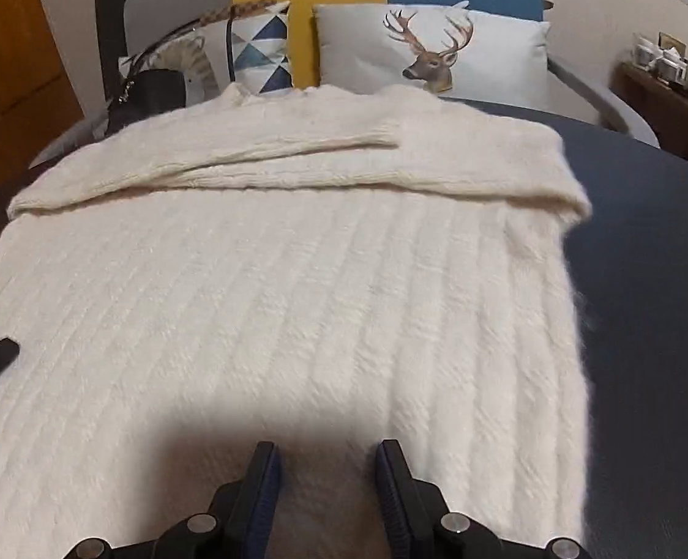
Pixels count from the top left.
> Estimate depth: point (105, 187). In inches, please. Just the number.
9.7
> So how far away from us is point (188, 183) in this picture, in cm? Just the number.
24.4
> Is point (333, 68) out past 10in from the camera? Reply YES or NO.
YES
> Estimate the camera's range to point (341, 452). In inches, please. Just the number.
4.4
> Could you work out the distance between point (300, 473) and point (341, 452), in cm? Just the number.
1.5
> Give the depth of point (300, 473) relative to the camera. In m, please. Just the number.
0.107
